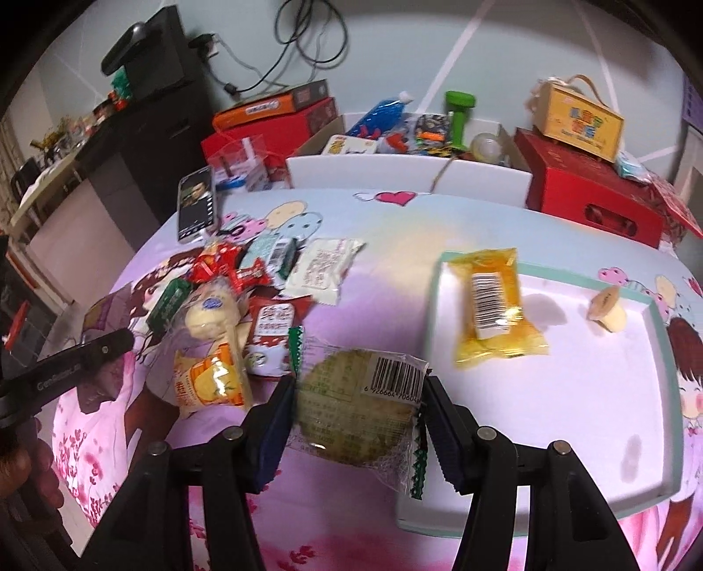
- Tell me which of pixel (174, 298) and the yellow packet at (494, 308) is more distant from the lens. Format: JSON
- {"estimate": "pixel (174, 298)"}
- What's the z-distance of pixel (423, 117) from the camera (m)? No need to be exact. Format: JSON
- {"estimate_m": 0.49}
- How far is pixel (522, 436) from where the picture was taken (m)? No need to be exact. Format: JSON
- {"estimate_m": 0.16}
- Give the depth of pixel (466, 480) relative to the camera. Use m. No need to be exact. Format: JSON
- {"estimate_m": 0.06}
